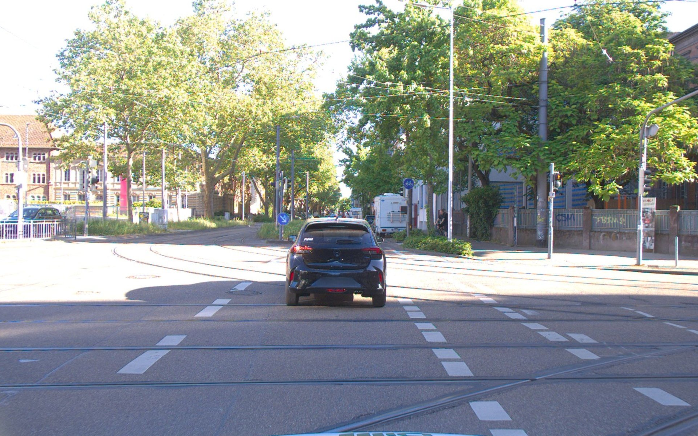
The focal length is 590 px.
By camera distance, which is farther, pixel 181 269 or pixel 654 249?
pixel 654 249

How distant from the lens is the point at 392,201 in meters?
40.4

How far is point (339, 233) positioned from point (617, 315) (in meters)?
4.58

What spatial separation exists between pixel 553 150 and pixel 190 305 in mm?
25709

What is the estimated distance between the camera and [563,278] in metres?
14.3

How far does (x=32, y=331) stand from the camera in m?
7.82

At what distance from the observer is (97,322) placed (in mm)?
8490

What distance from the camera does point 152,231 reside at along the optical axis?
39.4 metres

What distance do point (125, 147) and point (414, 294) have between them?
37.2m

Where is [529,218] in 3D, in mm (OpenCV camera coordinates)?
(8764, 25, 28483)

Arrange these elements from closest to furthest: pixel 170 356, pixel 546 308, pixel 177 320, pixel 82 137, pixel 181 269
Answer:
pixel 170 356, pixel 177 320, pixel 546 308, pixel 181 269, pixel 82 137

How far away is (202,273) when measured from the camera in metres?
15.4

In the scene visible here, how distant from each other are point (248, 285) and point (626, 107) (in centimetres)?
2320

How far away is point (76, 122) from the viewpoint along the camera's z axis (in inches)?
1499

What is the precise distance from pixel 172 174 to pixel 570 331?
47262 mm

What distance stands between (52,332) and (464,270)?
1088cm

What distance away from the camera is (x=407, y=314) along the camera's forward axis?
9159 millimetres

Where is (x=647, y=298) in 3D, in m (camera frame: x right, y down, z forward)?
(5.65, 1.47, 11.09)

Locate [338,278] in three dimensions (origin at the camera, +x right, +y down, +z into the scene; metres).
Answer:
(-0.16, 0.87, 8.90)

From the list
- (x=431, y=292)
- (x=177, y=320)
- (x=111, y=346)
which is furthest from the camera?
(x=431, y=292)

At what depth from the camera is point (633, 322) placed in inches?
334

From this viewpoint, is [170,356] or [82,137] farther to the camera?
[82,137]
